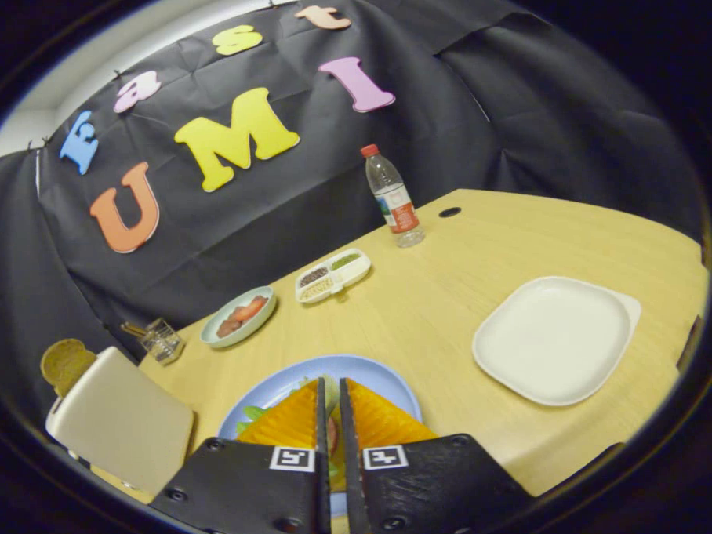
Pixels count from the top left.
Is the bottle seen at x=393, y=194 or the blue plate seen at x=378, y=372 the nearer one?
blue plate
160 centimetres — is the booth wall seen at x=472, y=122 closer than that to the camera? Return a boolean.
true
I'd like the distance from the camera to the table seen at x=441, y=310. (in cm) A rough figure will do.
28
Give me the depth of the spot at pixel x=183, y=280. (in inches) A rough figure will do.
28
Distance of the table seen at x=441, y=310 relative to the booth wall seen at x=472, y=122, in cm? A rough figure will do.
92
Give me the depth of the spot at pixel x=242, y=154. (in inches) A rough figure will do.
27
